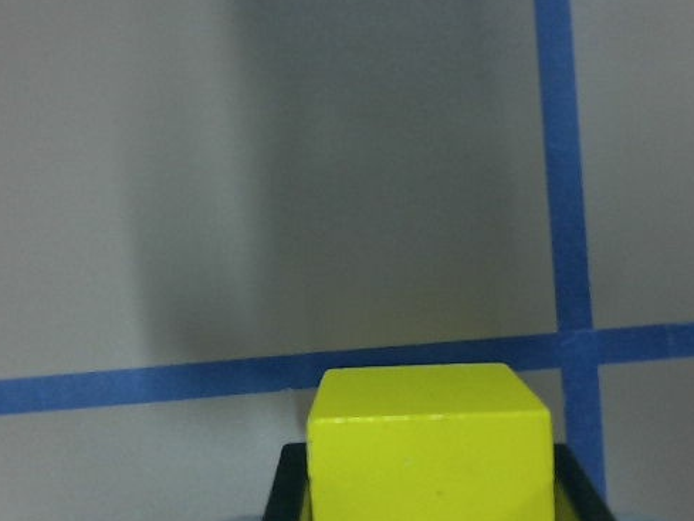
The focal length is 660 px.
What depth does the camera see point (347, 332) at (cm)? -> 19.7
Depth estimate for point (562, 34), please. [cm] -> 18.4
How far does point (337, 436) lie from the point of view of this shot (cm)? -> 13.9
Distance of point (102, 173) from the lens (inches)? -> 7.8
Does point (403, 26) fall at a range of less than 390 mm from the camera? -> yes
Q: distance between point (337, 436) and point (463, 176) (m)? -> 0.087
